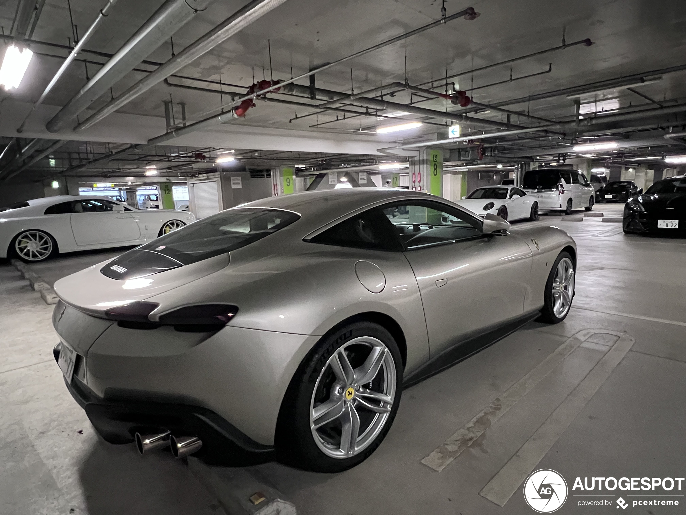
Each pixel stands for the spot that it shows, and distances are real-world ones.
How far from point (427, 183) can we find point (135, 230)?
12.0 metres

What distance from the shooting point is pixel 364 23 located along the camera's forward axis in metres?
5.24

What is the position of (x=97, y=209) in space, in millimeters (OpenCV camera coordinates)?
(-5583, -1099, 8961)

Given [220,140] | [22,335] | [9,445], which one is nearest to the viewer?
[9,445]

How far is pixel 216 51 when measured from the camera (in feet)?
19.9

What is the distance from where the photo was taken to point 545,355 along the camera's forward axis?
299 cm

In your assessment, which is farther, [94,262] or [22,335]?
[94,262]

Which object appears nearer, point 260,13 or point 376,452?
point 376,452

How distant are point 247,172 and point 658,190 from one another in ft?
76.4

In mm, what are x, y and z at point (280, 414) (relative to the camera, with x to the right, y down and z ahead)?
(-257, 646, 1619)

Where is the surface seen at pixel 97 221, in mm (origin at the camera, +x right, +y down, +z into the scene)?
(-5520, -807, 8859)

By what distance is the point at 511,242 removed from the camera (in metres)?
2.97

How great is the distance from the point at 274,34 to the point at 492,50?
357 cm

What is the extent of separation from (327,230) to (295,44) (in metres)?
4.97

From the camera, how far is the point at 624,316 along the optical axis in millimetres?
3820

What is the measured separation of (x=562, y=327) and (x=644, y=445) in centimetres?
168

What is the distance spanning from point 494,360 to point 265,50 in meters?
5.60

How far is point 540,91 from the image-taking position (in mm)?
9500

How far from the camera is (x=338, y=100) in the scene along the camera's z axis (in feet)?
24.8

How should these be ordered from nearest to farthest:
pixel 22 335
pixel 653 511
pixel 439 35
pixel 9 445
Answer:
1. pixel 653 511
2. pixel 9 445
3. pixel 22 335
4. pixel 439 35

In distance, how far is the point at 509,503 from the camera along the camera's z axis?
5.43 ft

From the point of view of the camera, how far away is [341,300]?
1741 millimetres

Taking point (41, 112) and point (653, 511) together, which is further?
point (41, 112)
